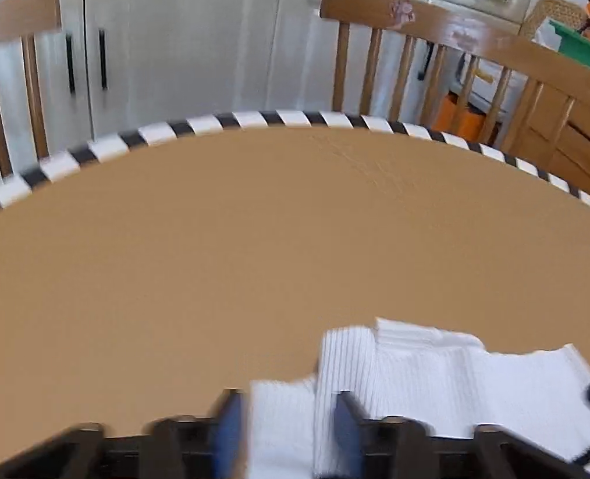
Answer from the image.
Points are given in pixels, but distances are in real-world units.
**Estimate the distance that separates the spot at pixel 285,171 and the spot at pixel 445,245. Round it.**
0.11 m

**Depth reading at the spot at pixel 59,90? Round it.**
0.77 m

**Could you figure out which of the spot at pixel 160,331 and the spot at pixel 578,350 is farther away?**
The spot at pixel 578,350

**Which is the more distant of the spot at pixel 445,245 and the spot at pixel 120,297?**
The spot at pixel 445,245

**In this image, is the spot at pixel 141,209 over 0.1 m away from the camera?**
Yes

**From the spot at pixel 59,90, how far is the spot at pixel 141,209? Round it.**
0.74 m

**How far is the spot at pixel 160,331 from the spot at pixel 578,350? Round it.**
0.22 m

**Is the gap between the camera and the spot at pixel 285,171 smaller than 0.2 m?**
No

